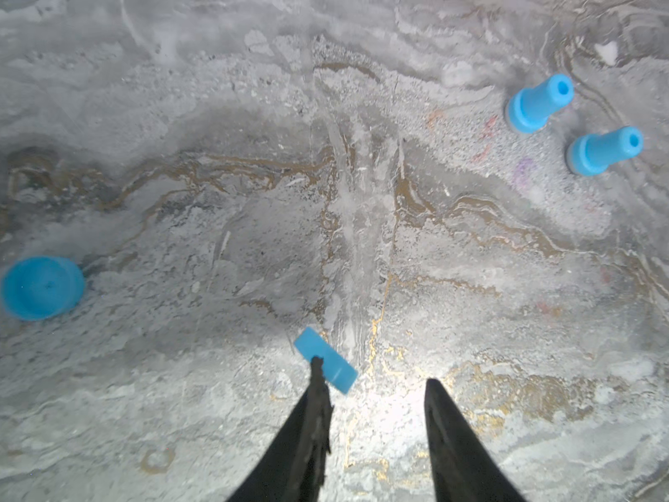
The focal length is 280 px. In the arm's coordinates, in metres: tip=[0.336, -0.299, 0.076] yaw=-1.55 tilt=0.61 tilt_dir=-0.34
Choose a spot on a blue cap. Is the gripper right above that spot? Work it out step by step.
Blue cap: at (44, 291)
Going straight down, the gripper lands at: (350, 344)
Error right in the picture ≈ -0.135 m
Error up in the picture ≈ 0.032 m
Picture right, in the arm's axes = (cos(yaw), sin(yaw)) = (cos(-1.55), sin(-1.55)) = (0.021, -1.000)
Picture up, in the arm's axes = (-sin(yaw), cos(yaw)) = (1.000, 0.021)
Move = error right * picture right + error up * picture up = -0.135 * (0.021, -1.000) + 0.032 * (1.000, 0.021) = (0.029, 0.136) m
Target = tip + move = (0.336, -0.299) + (0.029, 0.136) = (0.365, -0.163) m
Distance to move = sqrt(0.029^2 + 0.136^2) = 0.139 m
Lined up (within 0.02 m)? 0.139 >= 0.02, so no
